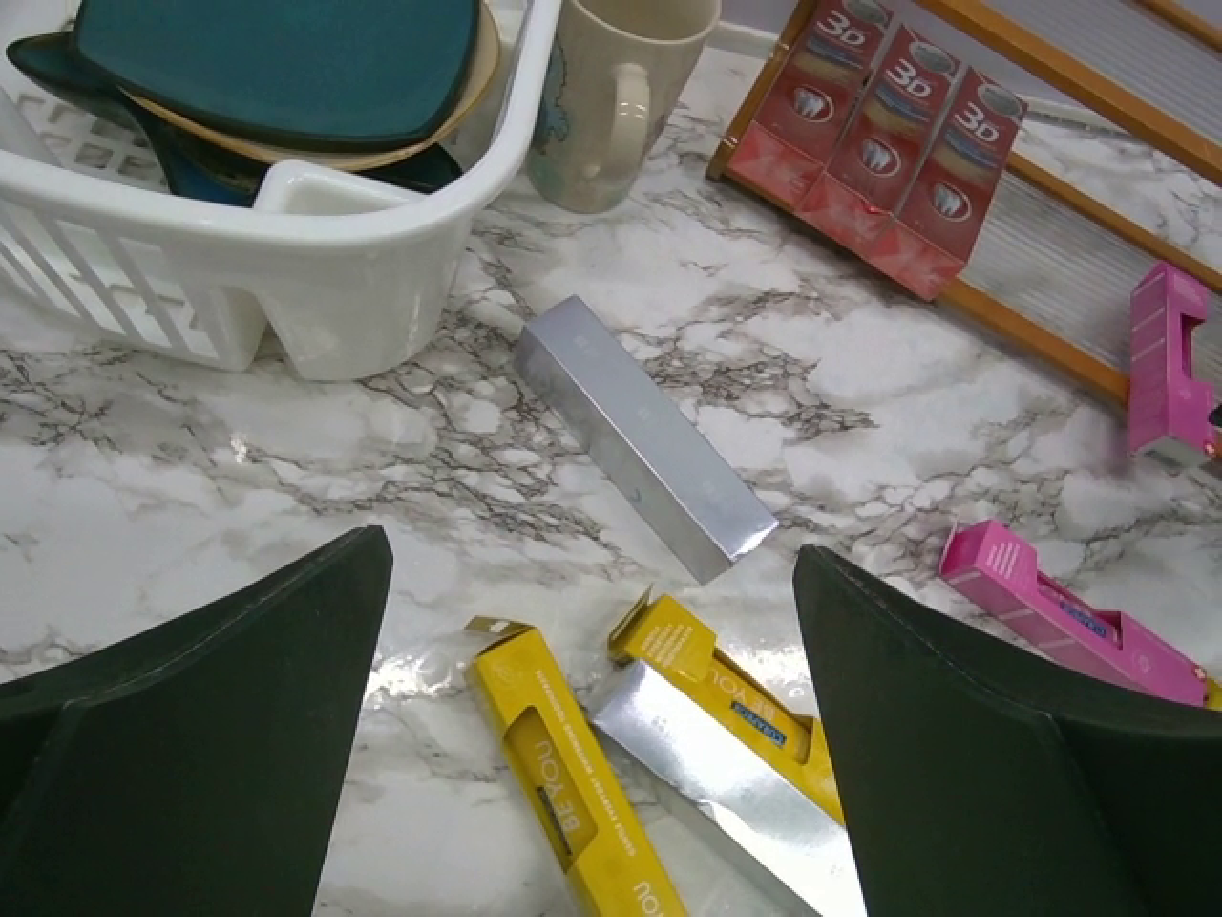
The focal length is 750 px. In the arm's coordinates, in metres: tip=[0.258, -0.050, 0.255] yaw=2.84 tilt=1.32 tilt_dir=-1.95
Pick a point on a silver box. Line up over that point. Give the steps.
Silver box: at (638, 438)
Going straight down, the gripper lands at: (481, 702)
Gap right in the picture ~ 0.071 m
Gap up in the picture ~ 0.132 m
Picture right, in the arm's axes = (cos(yaw), sin(yaw)) = (cos(2.84), sin(2.84)) = (-0.955, 0.297)
Picture up, in the arm's axes = (-sin(yaw), cos(yaw)) = (-0.297, -0.955)
Move = gap right * picture right + gap up * picture up = 0.071 * (-0.955, 0.297) + 0.132 * (-0.297, -0.955) = (-0.107, -0.105) m
Goal = tip + move = (0.258, -0.050) + (-0.107, -0.105) = (0.151, -0.155) m
Length of the move = sqrt((-0.107)**2 + (-0.105)**2) = 0.150 m
Lined up already (within 0.02 m)? 0.150 >= 0.02, so no
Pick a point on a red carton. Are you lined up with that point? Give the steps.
Red carton: at (923, 249)
Going straight down, the gripper lands at: (481, 702)
Gap right in the picture ~ 0.260 m
Gap up in the picture ~ 0.283 m
Picture right, in the arm's axes = (cos(yaw), sin(yaw)) = (cos(2.84), sin(2.84)) = (-0.955, 0.297)
Picture up, in the arm's axes = (-sin(yaw), cos(yaw)) = (-0.297, -0.955)
Move = gap right * picture right + gap up * picture up = 0.260 * (-0.955, 0.297) + 0.283 * (-0.297, -0.955) = (-0.332, -0.193) m
Goal = tip + move = (0.258, -0.050) + (-0.332, -0.193) = (-0.074, -0.243) m
Length of the move = sqrt((-0.332)**2 + (-0.193)**2) = 0.384 m
Lined up (within 0.02 m)? 0.384 >= 0.02, so no
